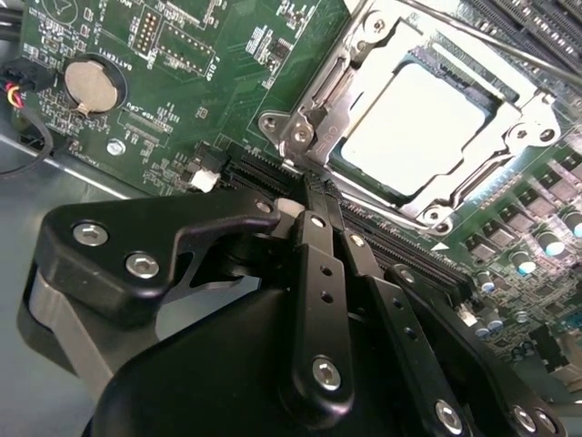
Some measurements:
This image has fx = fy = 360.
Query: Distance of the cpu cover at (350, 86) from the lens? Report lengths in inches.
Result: The depth is 5.1in.
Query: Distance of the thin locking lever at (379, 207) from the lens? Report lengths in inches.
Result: The depth is 6.4in.
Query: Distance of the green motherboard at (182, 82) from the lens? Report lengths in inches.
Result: The depth is 5.5in.
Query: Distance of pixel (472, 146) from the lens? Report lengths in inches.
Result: The depth is 5.5in.
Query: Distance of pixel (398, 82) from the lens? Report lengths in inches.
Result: The depth is 4.9in.
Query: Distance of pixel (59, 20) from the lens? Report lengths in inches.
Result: The depth is 5.1in.
